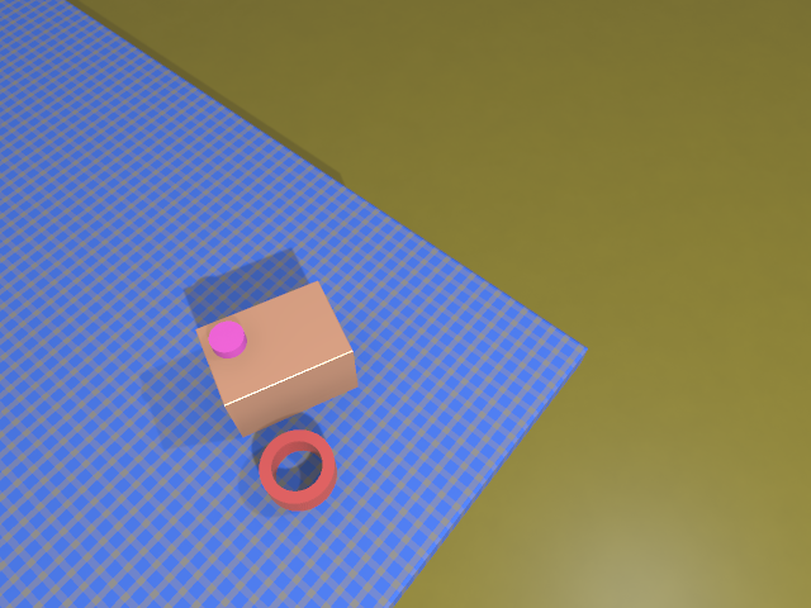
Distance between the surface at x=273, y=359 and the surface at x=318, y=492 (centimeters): 9cm
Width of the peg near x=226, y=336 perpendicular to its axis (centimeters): 2cm
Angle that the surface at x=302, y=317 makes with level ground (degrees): 0°
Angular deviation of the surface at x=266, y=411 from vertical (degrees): 0°
